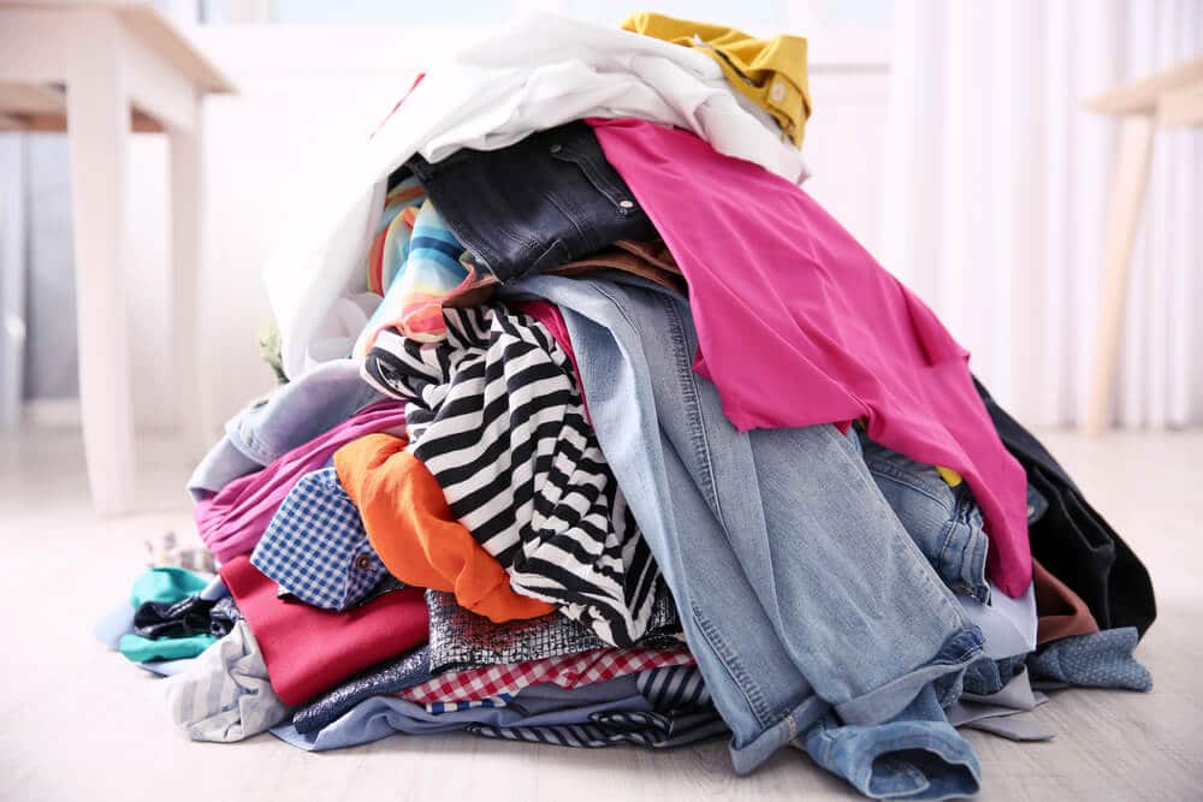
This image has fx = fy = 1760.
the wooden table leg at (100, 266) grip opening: 0.05 m.
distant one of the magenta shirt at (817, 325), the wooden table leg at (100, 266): The wooden table leg.
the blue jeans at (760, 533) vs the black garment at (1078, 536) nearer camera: The blue jeans.
